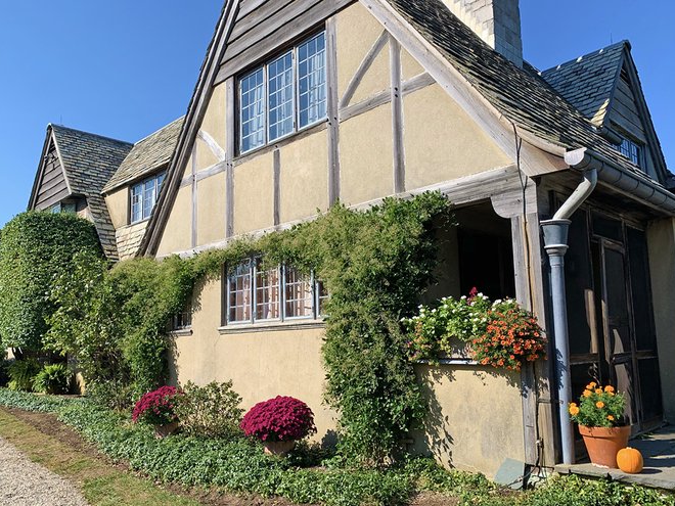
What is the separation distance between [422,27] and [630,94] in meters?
7.39

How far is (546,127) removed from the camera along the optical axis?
285 inches

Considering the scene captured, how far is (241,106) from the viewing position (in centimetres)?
1162

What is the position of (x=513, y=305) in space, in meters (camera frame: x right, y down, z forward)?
(1.99, 0.59, 6.41)

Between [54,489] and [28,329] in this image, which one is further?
[28,329]

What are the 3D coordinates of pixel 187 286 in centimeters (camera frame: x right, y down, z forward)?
(-316, 71, 1200)

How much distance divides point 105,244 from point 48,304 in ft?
8.67

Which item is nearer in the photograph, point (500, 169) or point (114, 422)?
point (500, 169)

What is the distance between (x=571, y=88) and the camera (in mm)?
13106

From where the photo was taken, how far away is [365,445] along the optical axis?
24.0 ft

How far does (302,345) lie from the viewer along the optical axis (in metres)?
9.30

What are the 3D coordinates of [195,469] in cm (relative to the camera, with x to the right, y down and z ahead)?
(-192, 294, 770)

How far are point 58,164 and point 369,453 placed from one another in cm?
1748

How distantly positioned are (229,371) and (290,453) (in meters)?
3.32

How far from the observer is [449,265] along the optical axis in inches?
330

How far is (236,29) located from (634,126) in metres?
9.06

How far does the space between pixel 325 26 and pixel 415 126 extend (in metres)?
3.03

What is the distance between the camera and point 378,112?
28.0 ft

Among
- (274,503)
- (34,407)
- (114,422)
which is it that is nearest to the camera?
(274,503)

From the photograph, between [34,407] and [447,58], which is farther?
[34,407]

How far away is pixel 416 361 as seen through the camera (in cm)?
715

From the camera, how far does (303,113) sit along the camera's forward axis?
32.9 feet

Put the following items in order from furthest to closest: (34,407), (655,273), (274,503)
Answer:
(34,407)
(655,273)
(274,503)
